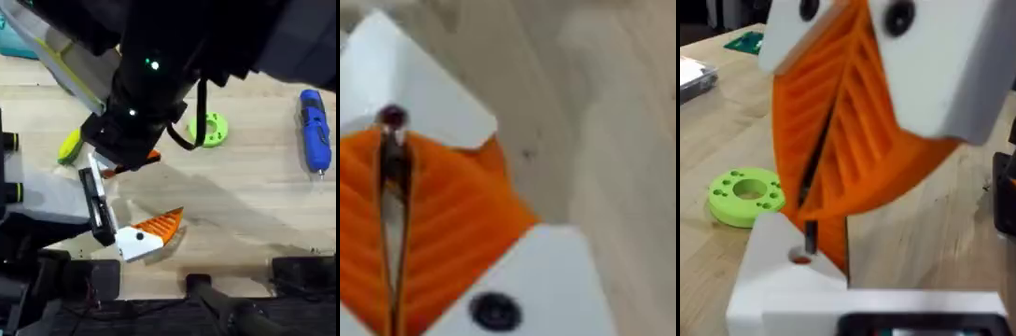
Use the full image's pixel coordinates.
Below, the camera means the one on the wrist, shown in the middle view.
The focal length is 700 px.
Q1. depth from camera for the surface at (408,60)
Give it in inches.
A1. 7.9 in

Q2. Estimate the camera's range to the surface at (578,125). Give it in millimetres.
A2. 384 mm

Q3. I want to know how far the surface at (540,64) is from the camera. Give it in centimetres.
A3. 37.3 cm

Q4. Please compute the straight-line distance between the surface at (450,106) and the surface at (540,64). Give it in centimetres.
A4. 17.4 cm

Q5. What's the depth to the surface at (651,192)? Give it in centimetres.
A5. 39.7 cm

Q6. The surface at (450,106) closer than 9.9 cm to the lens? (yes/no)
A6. No

